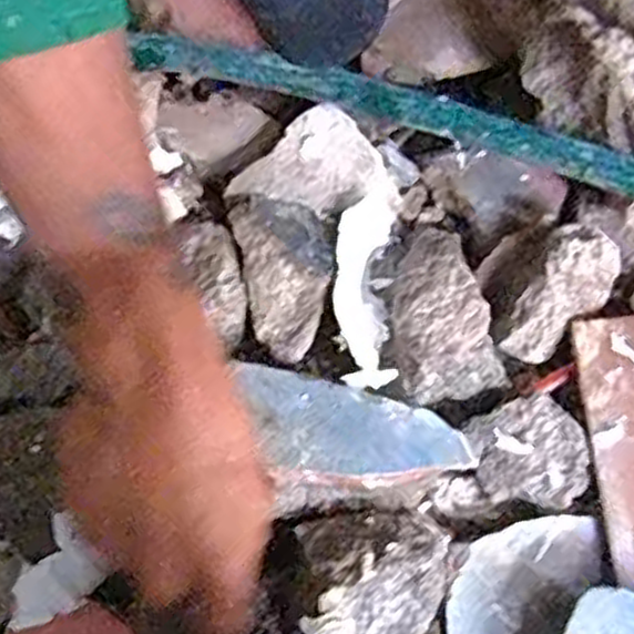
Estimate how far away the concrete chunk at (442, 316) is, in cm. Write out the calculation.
Opposite edges: (413, 231), (458, 402)
Real span ≈ 9.7 cm
Span in the image = √((458 - 413)² + (402 - 231)²) = 177 px
Focal length ≈ 870 px
Depth = focal length · real span / span in the image = 870 · 9.7 / 177 = 47.7 cm
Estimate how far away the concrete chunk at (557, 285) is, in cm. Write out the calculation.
Opposite edges: (497, 349), (611, 238)
Real span ≈ 8.6 cm
Span in the image = √((611 - 497)² + (349 - 238)²) = 159 px
Depth = focal length · real span / span in the image = 870 · 8.6 / 159 = 47.1 cm
